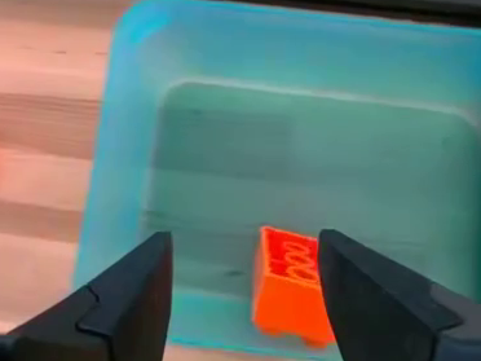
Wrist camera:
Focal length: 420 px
how far till the fingertips are even with the teal bin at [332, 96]
In meters, please. Answer: 0.130 metres.
If I wanted my jaws lined up with the teal bin, how far would I slide sideways, in meters? Answer: 0.055 metres to the right.
What's the remaining forward stroke to the red block, in meters? Answer: 0.046 metres.
Along the hand's up/down axis, how far is the teal bin from the gripper's pointing line, in meters? Answer: 0.016 metres up.
In the hand cam, gripper up or down to aim squarely at the red block? Answer: Down.
The red block — left of the gripper or not? Answer: No.
